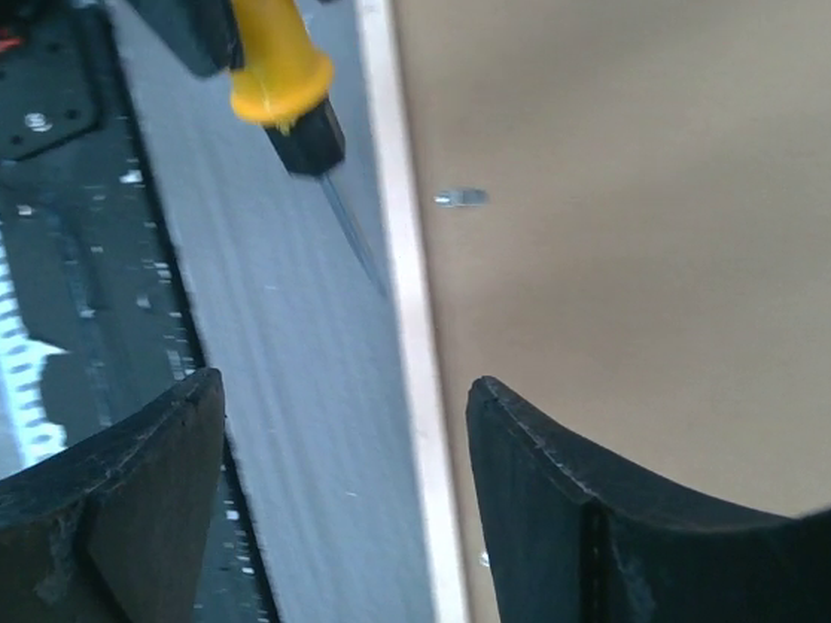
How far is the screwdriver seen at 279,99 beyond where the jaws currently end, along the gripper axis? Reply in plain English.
In the gripper's forward direction, the gap from the tips to the screwdriver seen at 279,99 measures 1.5 centimetres.
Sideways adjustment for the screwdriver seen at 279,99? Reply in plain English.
Seen from the wrist camera, the screwdriver seen at 279,99 is offset from the fingertips by 1.0 centimetres to the left.
